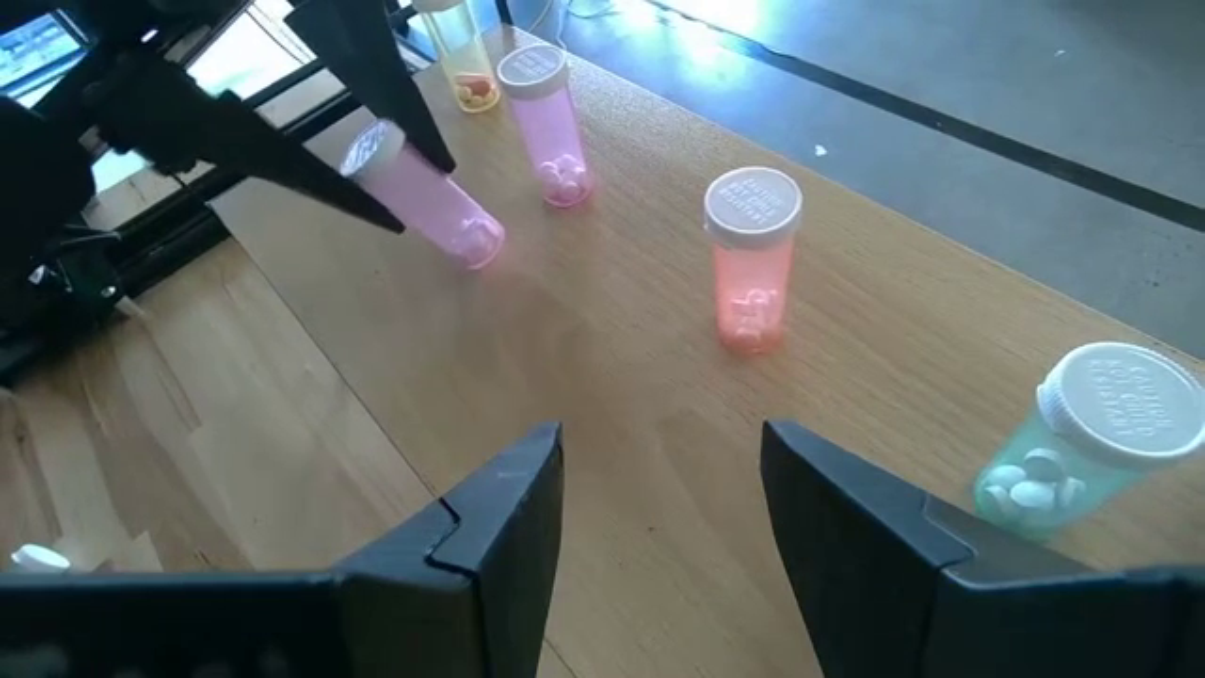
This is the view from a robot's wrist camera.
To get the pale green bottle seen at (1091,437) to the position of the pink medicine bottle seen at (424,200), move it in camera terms 16.3 centimeters to the left, 7.1 centimeters up and 10.8 centimeters forward.
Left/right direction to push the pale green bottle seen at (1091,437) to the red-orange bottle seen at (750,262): left.
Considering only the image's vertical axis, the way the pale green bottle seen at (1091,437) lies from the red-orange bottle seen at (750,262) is down.
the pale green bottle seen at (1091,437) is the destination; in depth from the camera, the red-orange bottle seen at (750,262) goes closer
